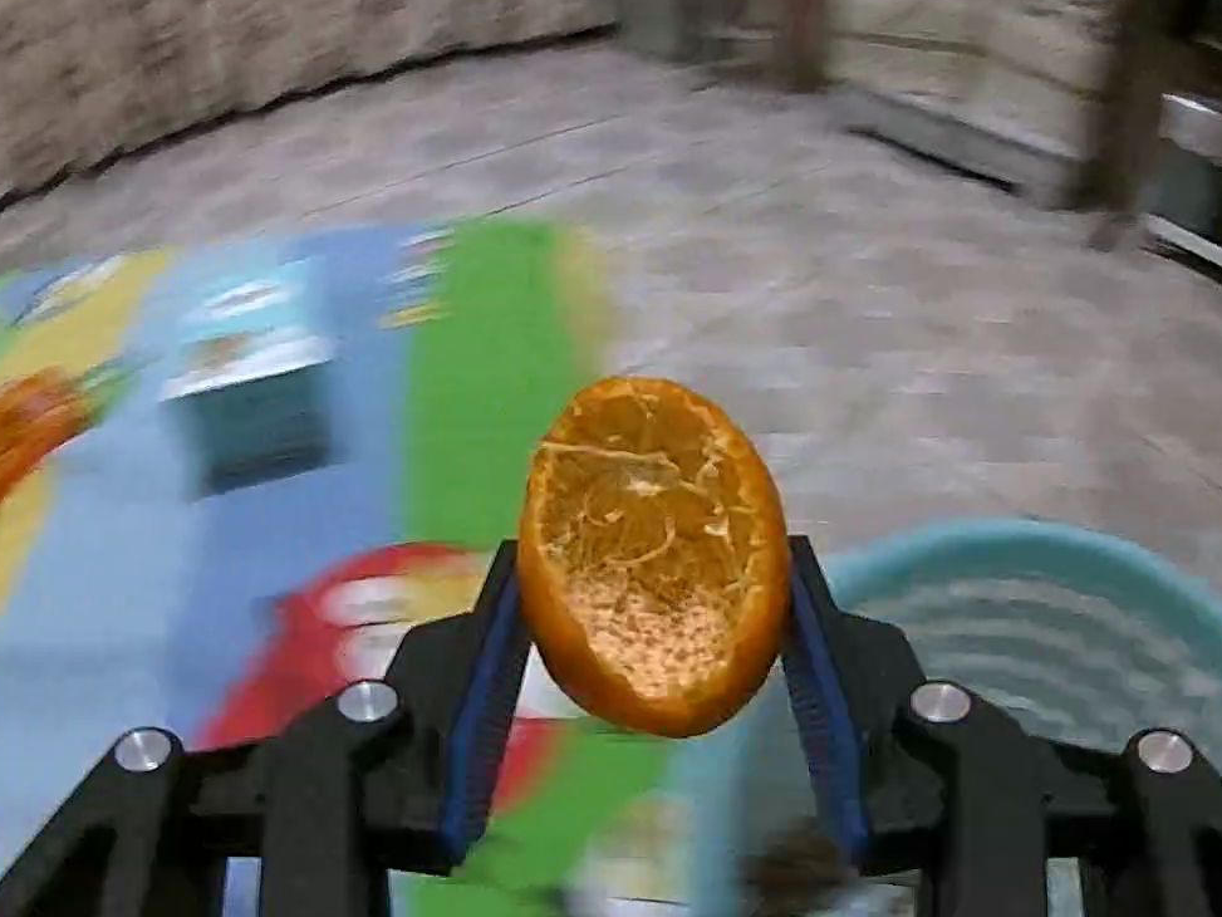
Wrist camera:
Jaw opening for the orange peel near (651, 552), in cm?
3.6 centimetres

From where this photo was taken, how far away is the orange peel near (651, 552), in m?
0.098 metres

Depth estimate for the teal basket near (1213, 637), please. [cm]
24.0 centimetres

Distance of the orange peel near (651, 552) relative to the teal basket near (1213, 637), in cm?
28.6 centimetres

